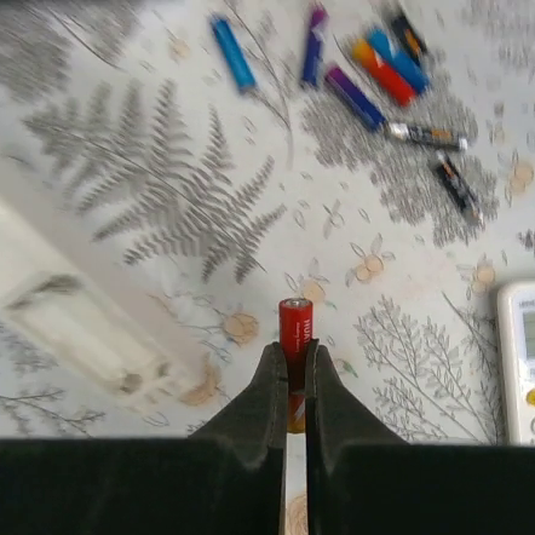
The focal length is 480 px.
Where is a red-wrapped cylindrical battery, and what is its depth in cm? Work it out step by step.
Pixel: (393, 84)
Edges: (354, 44), (411, 101)
Span in the image = √((411 − 354)² + (101 − 44)²) = 81 px
True span ≈ 4.3 cm
Depth = focal length × true span ÷ span in the image = 480 × 4.3 ÷ 81 = 25.5 cm
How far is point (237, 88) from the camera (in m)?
0.264
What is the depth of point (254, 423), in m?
0.086
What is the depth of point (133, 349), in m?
0.150
